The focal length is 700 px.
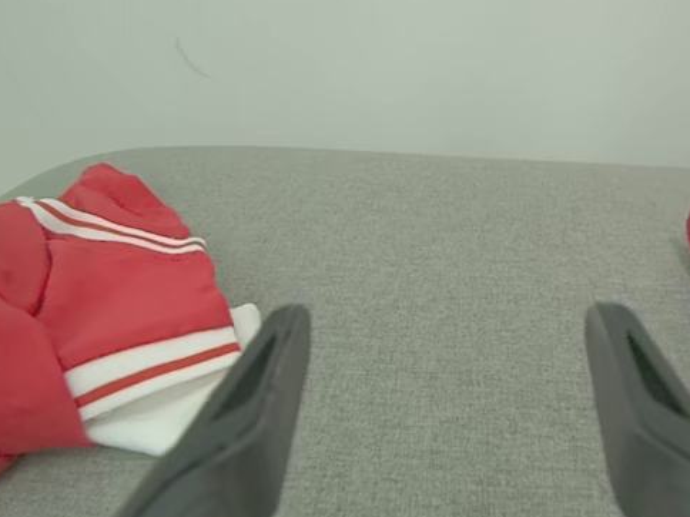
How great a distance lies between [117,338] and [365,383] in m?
0.084

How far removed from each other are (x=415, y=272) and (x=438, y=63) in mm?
332

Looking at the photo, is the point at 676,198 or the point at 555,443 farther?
the point at 676,198

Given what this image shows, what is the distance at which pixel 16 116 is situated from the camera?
26.72 inches

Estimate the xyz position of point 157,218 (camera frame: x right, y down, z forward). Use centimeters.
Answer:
(-8.8, -1.9, 34.2)

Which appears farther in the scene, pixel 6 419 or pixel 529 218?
pixel 529 218

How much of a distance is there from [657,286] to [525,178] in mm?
131

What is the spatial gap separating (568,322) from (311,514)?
127mm

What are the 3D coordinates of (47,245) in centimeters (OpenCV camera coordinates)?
(-12.2, -0.5, 30.4)

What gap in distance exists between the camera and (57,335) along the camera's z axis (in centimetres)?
24.1

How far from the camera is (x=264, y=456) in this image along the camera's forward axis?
0.278 feet

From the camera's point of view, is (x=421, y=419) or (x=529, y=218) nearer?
(x=421, y=419)

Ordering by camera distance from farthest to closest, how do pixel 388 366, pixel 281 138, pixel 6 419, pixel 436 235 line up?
pixel 281 138, pixel 436 235, pixel 388 366, pixel 6 419

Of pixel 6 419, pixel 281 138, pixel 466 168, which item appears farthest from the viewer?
pixel 281 138

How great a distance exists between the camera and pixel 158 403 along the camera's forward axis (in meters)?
0.231

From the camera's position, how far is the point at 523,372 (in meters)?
0.244

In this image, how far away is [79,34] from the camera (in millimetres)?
633

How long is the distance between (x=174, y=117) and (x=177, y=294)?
16.68 inches

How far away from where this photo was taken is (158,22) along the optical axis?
615 millimetres

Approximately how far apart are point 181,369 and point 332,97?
42.3cm

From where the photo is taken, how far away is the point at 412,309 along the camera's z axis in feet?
0.925

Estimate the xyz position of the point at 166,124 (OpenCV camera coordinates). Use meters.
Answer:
(-0.159, -0.120, 0.656)

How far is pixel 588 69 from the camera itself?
564mm
